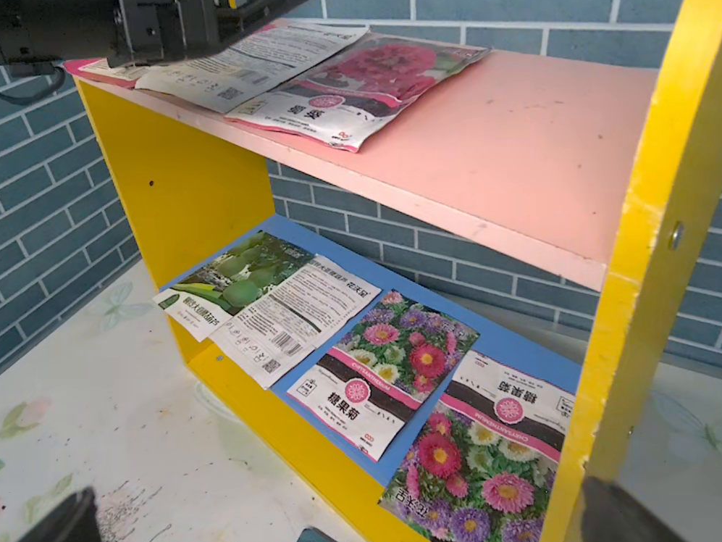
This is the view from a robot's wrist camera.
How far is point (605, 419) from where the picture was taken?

Judging by eye, point (605, 419) is 22.9 centimetres from the camera.

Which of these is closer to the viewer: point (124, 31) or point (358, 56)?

Checking point (124, 31) against point (358, 56), the one with less depth is point (124, 31).

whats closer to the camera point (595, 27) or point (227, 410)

Checking point (595, 27) against point (227, 410), the one with less depth is point (595, 27).

